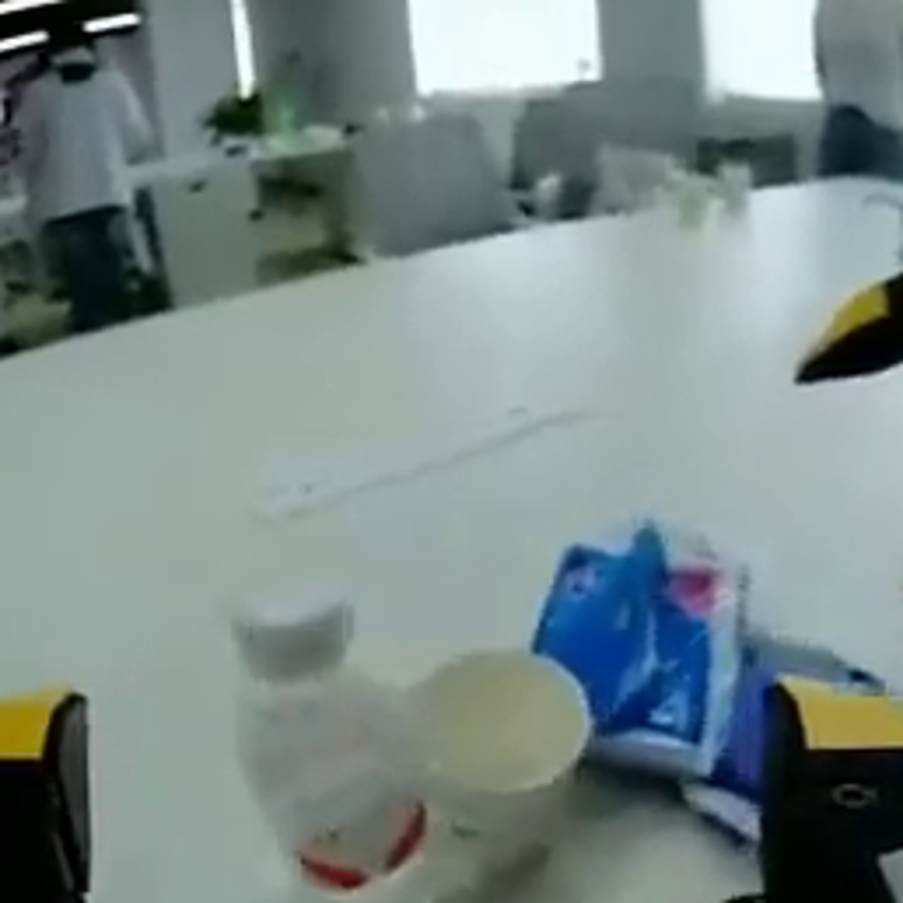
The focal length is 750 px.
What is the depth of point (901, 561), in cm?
40.0
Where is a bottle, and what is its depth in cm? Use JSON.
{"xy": [323, 736], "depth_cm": 18.9}
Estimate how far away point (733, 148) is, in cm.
226.3
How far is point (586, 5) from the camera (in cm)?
302.7
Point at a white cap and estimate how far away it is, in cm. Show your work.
Position in the image: (285, 638)
Endpoints: (239, 646), (350, 628)
Span in the image = √((350 − 239)² + (646 − 628)²) = 112 px
Real span ≈ 2.9 cm
Depth = focal length × real span ÷ span in the image = 750 × 2.9 ÷ 112 = 19.4 cm
